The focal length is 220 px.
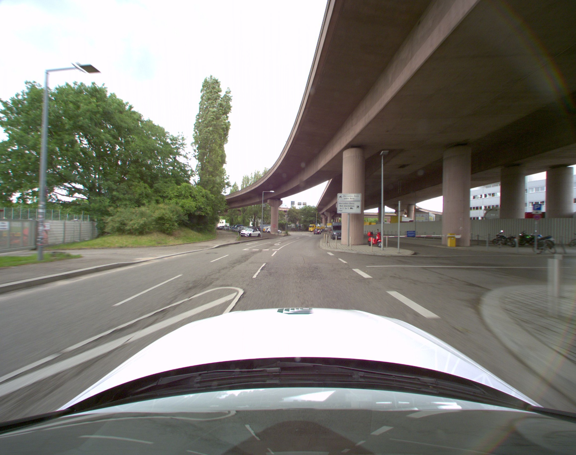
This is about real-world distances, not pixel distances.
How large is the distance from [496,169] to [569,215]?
27.3 feet

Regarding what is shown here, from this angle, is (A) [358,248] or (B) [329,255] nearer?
(B) [329,255]

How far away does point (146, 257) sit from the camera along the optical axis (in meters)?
11.7

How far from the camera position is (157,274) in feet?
25.4

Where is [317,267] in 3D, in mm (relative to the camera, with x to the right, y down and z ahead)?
(1025, 1636, 8650)

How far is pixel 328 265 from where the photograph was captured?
9.31 metres

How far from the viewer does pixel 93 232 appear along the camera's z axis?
2206 centimetres

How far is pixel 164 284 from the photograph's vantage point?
6.12m

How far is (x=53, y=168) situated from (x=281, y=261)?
25.9m

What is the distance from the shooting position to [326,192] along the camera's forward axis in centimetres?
6686

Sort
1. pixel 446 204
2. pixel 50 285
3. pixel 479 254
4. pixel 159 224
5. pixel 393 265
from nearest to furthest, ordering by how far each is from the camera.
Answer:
pixel 50 285 < pixel 393 265 < pixel 479 254 < pixel 446 204 < pixel 159 224

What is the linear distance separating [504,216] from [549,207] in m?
13.6

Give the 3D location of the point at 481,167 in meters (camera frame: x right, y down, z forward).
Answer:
(24.97, -7.59, 28.37)

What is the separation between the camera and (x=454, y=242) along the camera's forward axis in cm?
1785

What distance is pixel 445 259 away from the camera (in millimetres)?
11682

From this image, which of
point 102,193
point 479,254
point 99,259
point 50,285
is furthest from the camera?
point 102,193

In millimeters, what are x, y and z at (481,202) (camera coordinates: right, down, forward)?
(68573, -8411, 77941)

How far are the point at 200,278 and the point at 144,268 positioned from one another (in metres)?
3.51

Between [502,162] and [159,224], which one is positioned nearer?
[159,224]

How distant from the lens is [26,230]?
1363 centimetres

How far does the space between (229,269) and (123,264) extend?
16.2 feet

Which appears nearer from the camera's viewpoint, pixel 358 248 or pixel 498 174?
pixel 358 248

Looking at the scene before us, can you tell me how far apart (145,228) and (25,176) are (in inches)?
535
